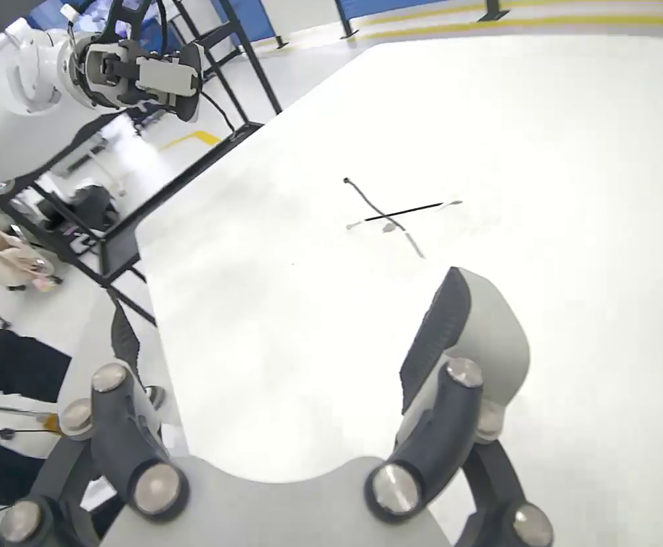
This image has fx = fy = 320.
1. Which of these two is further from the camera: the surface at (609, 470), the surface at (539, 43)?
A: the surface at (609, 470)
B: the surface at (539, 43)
B
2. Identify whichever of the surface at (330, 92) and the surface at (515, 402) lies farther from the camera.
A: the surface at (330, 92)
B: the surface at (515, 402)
A
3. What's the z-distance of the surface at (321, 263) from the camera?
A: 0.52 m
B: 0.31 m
B
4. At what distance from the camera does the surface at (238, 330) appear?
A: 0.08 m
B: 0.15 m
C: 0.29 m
C
